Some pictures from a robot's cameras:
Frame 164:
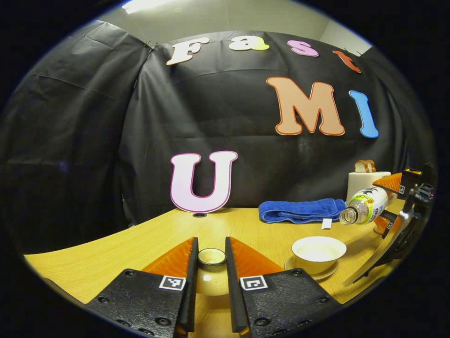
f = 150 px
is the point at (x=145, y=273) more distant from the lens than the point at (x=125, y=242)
no
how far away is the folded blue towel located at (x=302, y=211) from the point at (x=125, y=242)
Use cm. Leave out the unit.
53.8
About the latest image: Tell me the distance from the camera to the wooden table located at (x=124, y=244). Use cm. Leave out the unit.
22.5
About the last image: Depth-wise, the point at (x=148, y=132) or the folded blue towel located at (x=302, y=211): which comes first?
folded blue towel located at (x=302, y=211)
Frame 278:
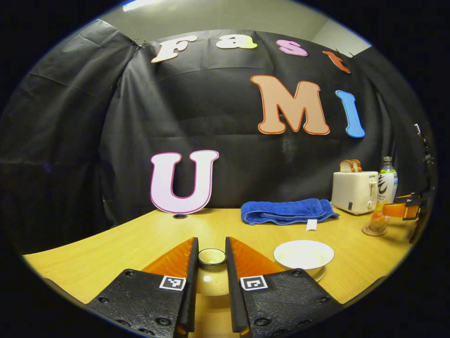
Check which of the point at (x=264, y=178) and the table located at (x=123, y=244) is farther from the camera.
point at (x=264, y=178)
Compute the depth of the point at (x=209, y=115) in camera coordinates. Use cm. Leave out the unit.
62.7
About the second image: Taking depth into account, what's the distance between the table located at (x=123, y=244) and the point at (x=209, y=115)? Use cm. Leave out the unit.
62.5
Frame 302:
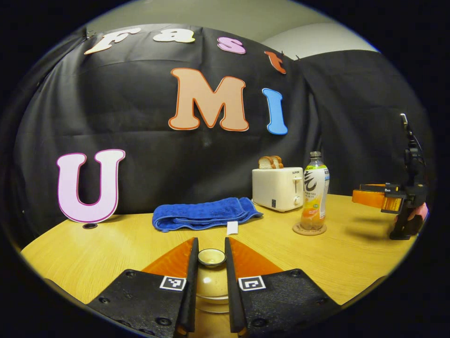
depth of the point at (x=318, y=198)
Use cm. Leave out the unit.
28.3
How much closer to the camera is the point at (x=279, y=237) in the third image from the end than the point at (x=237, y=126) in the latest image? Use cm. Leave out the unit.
28.0
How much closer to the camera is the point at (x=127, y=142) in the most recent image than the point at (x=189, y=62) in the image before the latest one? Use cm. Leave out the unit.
14.1
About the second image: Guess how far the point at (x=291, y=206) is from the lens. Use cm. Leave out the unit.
53.6
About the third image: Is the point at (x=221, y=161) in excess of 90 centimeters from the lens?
no
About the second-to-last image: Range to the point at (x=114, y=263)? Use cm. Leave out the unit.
14.8
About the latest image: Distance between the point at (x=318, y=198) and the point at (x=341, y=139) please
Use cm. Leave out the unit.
77.0
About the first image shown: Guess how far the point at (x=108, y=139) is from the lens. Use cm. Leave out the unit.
51.6
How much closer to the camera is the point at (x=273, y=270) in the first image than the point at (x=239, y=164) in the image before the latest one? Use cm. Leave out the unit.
54.7
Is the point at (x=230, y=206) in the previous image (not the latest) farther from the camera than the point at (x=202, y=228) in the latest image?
yes
